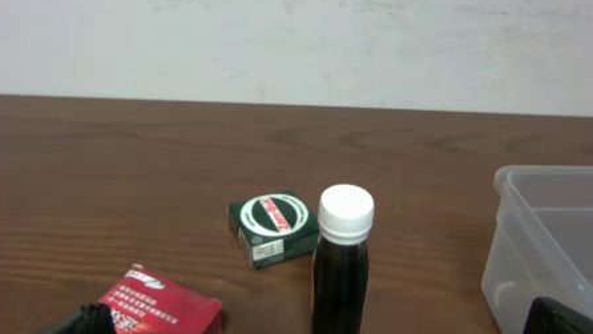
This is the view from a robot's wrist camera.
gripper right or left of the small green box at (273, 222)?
right
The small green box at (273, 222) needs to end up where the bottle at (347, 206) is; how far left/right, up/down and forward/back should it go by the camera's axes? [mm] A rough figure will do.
50mm right, then 23mm up, then 120mm back
